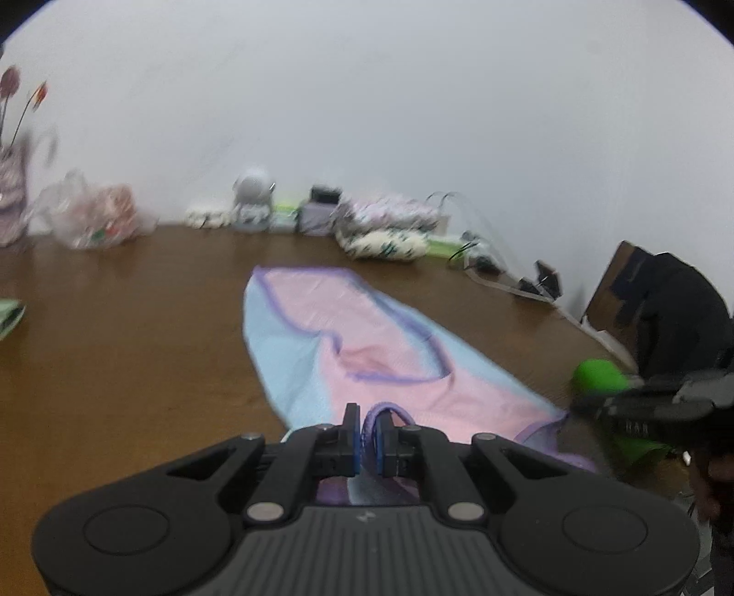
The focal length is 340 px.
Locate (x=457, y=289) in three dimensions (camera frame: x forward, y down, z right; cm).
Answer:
(56.6, -7.1, 15.5)

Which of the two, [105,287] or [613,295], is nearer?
[105,287]

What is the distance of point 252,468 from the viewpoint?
0.08 meters

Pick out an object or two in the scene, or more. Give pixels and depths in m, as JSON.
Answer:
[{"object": "brown wooden table", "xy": [128, 330], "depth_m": 0.298}, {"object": "green cylinder", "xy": [598, 373], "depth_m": 0.346}]

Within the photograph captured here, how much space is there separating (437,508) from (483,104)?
3.033 ft

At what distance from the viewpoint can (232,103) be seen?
1.833ft

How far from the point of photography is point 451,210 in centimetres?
83.1

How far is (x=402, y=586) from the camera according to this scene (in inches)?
1.63

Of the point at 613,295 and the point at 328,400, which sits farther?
the point at 613,295

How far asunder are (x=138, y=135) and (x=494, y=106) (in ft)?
2.82

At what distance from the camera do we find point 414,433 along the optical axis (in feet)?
0.35

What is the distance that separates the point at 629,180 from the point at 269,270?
134.3 cm

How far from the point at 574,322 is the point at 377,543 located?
0.64m

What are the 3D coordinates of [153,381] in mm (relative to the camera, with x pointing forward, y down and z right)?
(250, 43, -183)

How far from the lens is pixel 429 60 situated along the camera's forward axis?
60.2 cm

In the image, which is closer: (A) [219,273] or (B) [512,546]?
(B) [512,546]

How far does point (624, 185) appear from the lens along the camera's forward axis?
0.94 metres

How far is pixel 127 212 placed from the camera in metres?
0.50
